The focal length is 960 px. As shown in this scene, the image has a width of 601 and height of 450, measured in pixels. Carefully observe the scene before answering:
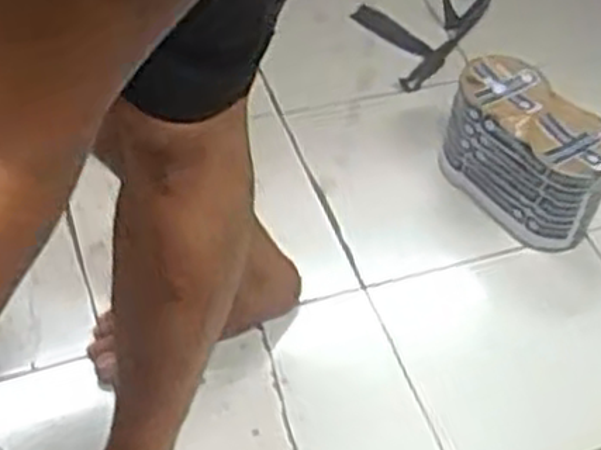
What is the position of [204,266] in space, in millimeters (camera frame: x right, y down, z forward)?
(-71, 31, 719)

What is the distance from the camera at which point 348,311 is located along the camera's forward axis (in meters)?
1.094

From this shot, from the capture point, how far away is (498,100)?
112.0 centimetres

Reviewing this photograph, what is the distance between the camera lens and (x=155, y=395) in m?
0.769

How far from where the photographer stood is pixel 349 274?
3.670 ft

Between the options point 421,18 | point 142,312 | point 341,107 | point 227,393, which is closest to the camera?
point 142,312

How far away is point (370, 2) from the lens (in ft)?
4.897

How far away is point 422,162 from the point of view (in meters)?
1.285

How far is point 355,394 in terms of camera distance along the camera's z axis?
1026 mm

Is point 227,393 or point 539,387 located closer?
point 227,393

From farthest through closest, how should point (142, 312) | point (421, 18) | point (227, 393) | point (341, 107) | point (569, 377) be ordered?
point (421, 18)
point (341, 107)
point (569, 377)
point (227, 393)
point (142, 312)

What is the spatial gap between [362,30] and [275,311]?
550 mm

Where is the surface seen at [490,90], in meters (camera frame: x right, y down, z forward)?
(0.224, -0.159, 1.127)

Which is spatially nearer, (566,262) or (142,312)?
(142,312)

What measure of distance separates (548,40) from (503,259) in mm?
475

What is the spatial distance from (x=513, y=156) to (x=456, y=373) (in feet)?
0.987

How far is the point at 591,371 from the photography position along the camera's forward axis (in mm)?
1125

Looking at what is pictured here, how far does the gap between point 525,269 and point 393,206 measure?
0.640ft

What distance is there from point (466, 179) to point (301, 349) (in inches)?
12.51

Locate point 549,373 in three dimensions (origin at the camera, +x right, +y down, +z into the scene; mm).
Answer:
(302, 180, 1161)

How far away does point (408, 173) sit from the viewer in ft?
4.236

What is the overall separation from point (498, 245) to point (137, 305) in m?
0.581

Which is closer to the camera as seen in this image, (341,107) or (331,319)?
(331,319)
